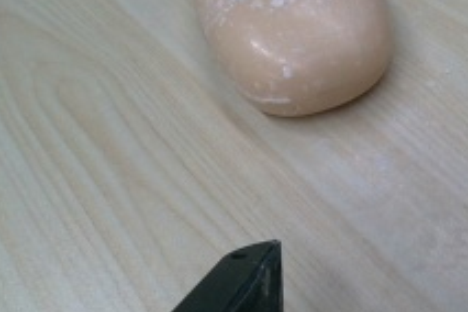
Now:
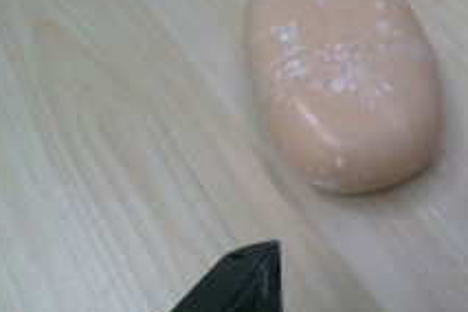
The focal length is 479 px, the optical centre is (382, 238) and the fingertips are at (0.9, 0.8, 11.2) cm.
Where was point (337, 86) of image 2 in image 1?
[277, 1]
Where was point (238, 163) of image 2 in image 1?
[194, 107]
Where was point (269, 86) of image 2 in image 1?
[212, 15]
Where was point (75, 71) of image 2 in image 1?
[31, 49]
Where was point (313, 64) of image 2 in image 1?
out of view
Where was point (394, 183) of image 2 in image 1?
[349, 100]
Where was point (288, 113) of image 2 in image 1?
[232, 33]
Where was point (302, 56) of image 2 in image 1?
out of view
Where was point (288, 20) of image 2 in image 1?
out of view
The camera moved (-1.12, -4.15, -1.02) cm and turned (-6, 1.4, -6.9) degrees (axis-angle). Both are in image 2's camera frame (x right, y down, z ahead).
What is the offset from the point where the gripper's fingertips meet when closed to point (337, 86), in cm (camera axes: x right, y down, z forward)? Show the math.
Match in image 1: (277, 1)
Lens distortion: small
Without the rotation = (277, 1) rotated by (6, -1.4, 6.9) degrees = (292, -79)
Shift in y = -79 - 86 = -165 px
Pixels from centre = -79 - 238 = -317 px
Depth = (focal length × move down - pixels from centre × move ahead) / shift = (479 × (-4.15) - (-317) × (-1.02)) / (-165) = (-1987.85 - 323.34) / (-165) = -2311.19 / (-165) = 14.0 cm
Right of the camera = (x - centre x) × depth / focal length = (337 - 382) × 14.0 / 479 = -1.3 cm
Down from the camera = (y - centre y) × depth / focal length = (86 - 238) × 14.0 / 479 = -4.4 cm
Offset = (right, down, depth) - fingertips = (-1.3, -4.4, 14.0) - (0.9, 0.8, 11.2) = (-2.2, -5.2, 2.8) cm
Is that point where the fingertips would close? no
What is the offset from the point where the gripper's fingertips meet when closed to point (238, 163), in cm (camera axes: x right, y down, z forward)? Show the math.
Match in image 1: (194, 107)
Lens distortion: small
Without the rotation = (194, 107) rotated by (6, -1.4, 6.9) degrees = (194, 26)
Shift in y = 26 - 163 = -137 px
Pixels from centre = 26 - 238 = -212 px
Depth = (focal length × move down - pixels from centre × move ahead) / shift = (479 × (-4.15) - (-212) × (-1.02)) / (-137) = (-1987.85 - 216.24) / (-137) = -2204.09 / (-137) = 16.1 cm
Right of the camera = (x - centre x) × depth / focal length = (238 - 382) × 16.1 / 479 = -4.8 cm
Down from the camera = (y - centre y) × depth / focal length = (163 - 238) × 16.1 / 479 = -2.5 cm
Offset = (right, down, depth) - fingertips = (-4.8, -2.5, 16.1) - (0.9, 0.8, 11.2) = (-5.7, -3.3, 4.9) cm
Is that point where the fingertips would close? no
